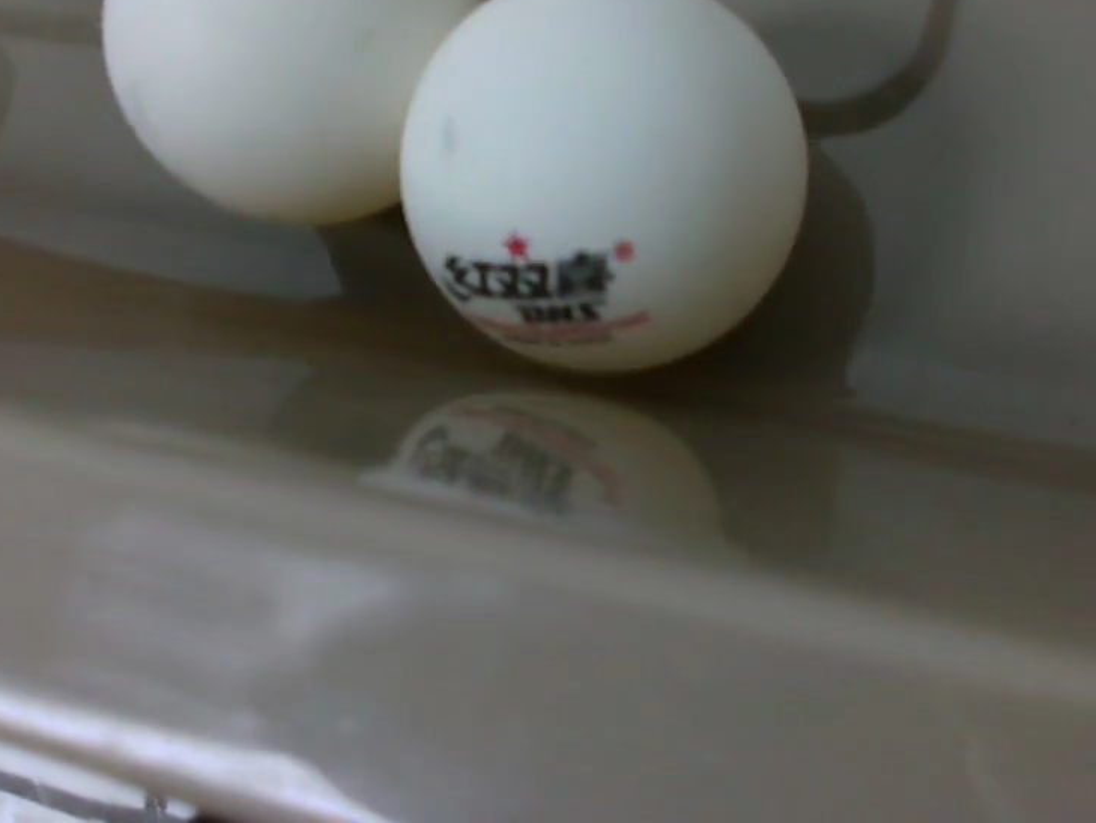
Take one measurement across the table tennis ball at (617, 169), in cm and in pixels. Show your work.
Physical span ≈ 3.7 cm
Edges: (402, 169), (806, 169)
Span in pixels = 806 - 402 = 404 px
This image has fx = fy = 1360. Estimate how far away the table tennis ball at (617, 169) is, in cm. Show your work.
Distance from the camera = focal length × physical span / span in pixels = 1360 × 3.7 / 404 = 12.5 cm
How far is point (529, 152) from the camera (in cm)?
11.7
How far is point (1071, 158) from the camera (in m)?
0.148
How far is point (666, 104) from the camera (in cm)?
11.8
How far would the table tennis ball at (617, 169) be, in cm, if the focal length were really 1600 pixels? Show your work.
Distance from the camera = focal length × physical span / span in pixels = 1600 × 3.7 / 404 = 14.7 cm
